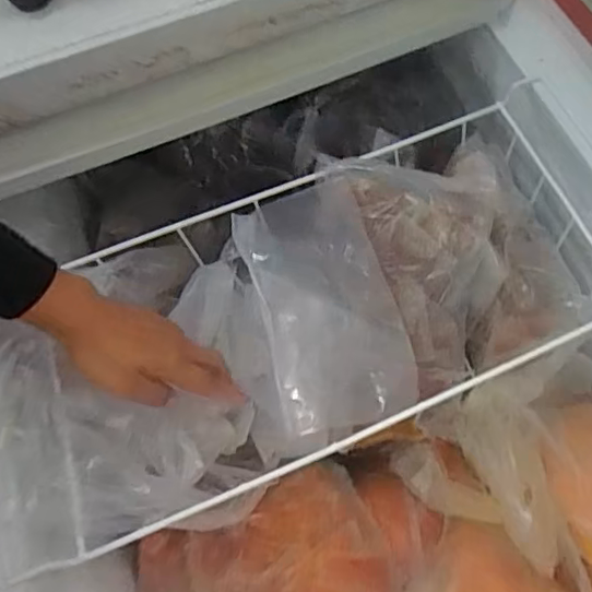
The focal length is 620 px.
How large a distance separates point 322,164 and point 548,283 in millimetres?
235

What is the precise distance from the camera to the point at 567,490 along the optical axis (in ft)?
2.026

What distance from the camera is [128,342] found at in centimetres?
53.5

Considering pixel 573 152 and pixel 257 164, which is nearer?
pixel 573 152

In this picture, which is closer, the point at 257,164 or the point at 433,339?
the point at 433,339

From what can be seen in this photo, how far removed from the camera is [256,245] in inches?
24.24

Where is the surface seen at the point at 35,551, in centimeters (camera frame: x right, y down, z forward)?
(-17.3, 16.8, 49.9)

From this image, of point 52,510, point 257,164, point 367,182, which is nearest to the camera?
point 52,510

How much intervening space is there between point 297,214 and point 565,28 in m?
0.322

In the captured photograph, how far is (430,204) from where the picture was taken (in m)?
0.562

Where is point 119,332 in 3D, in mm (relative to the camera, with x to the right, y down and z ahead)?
(-135, 24, 533)

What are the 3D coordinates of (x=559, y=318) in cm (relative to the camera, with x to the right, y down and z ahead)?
(23.2, 2.0, 52.5)

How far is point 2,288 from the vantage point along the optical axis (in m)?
0.502

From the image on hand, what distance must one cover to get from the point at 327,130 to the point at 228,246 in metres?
0.249

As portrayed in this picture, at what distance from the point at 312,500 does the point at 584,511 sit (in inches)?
10.32

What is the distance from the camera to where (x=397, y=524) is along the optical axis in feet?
2.246

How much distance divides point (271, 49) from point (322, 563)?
48.1 centimetres

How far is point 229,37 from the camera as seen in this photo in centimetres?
57.1

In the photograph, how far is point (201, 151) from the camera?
842 mm

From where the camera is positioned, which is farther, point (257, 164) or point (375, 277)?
point (257, 164)

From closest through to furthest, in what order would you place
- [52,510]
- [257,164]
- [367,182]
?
[52,510], [367,182], [257,164]

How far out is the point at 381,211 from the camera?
56.2 centimetres

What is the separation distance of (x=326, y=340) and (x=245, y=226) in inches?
5.51
